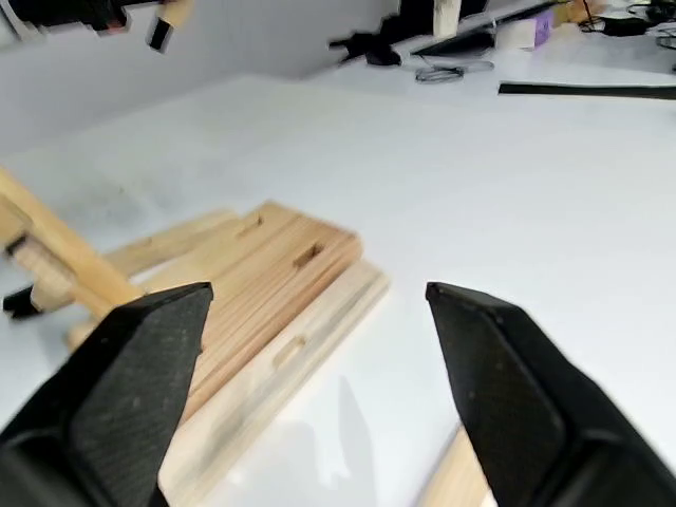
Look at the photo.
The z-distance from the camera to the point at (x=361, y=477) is 7.4in.
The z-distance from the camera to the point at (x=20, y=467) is 1.8in.
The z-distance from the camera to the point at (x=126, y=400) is 2.4in.
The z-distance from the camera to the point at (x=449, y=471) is 6.9in.
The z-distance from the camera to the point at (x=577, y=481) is 2.0in.
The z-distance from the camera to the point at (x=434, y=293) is 3.9in.
